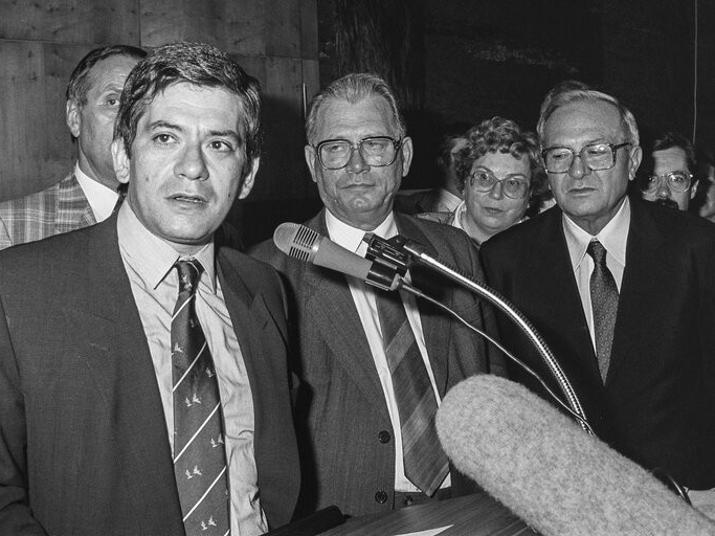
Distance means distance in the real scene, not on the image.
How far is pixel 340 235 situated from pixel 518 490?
158cm

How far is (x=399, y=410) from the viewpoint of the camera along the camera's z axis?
2.11 meters

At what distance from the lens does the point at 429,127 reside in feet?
20.4

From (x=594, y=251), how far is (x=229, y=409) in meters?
1.42

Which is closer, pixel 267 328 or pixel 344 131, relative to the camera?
pixel 267 328

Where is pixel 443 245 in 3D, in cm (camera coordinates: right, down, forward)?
(28, -7, 249)

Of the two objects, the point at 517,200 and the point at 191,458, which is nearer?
the point at 191,458

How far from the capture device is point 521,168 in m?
3.19

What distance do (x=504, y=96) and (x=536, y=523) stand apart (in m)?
6.37

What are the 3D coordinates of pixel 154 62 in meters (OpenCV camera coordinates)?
(-0.43, -0.43, 1.62)

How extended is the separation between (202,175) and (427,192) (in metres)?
3.68

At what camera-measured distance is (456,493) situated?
2123mm

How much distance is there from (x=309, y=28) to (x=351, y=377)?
4179 millimetres

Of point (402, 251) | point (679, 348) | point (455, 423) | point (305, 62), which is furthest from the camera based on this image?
point (305, 62)

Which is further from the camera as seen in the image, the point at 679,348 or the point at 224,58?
the point at 679,348

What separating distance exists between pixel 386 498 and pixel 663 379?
0.92m

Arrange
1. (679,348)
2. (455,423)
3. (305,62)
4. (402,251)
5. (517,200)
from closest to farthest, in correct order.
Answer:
(455,423) < (402,251) < (679,348) < (517,200) < (305,62)

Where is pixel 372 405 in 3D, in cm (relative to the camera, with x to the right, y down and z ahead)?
(4, 37, 209)

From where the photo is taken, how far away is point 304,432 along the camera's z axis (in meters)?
2.09

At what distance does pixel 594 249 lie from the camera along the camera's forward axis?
2.50m

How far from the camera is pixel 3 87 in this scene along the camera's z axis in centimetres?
460

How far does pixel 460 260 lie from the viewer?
2.47m

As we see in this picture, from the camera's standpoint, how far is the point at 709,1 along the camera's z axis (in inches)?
327
